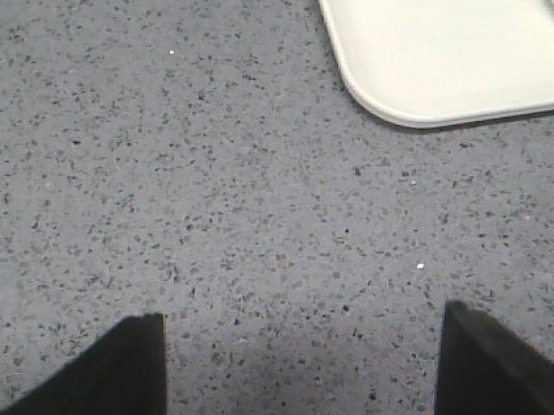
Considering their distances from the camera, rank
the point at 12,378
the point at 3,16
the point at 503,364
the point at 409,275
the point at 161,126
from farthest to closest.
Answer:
the point at 3,16 → the point at 161,126 → the point at 409,275 → the point at 12,378 → the point at 503,364

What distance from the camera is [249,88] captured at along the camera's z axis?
11.21 inches

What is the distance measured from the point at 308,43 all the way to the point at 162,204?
0.104 m

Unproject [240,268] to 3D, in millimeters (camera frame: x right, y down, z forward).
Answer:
(-14, 23, 246)

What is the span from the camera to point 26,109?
0.272 meters

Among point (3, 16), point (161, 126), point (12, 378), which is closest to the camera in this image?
point (12, 378)

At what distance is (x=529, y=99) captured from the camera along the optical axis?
283 millimetres

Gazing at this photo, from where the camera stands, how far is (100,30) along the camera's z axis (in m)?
0.293

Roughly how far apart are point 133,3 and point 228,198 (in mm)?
110

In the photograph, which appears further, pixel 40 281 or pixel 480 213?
pixel 480 213

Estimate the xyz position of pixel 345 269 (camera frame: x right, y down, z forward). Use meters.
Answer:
(0.026, 0.024, 0.249)

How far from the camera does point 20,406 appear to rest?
0.266 ft

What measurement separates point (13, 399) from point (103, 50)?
0.490ft

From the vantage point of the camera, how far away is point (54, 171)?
0.260m

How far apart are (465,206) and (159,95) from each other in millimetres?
137

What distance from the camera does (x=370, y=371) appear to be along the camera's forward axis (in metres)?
0.232

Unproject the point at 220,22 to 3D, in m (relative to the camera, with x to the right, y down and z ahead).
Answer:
(-0.026, -0.085, 0.301)

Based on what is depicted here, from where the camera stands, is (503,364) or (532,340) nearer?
(503,364)

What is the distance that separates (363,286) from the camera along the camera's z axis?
0.808 feet

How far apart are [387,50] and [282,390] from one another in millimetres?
162

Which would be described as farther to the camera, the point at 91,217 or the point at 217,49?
the point at 217,49

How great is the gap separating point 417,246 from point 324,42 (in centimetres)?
10.7

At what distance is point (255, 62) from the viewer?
0.957 feet
